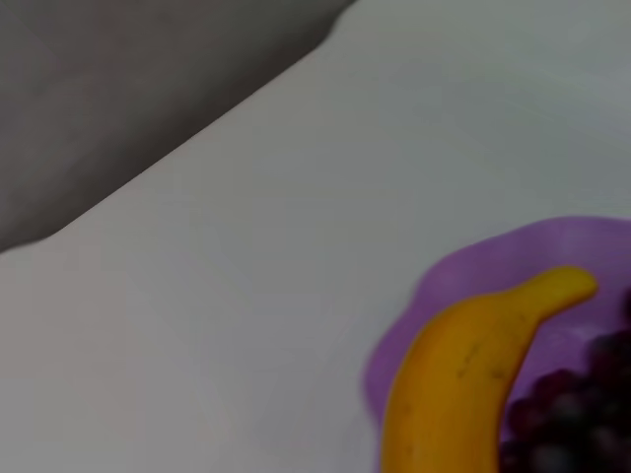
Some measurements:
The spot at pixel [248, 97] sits 57.7 cm from the camera.
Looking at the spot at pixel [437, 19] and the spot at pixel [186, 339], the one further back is the spot at pixel [437, 19].
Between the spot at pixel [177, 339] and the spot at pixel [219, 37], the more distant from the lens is the spot at pixel [219, 37].
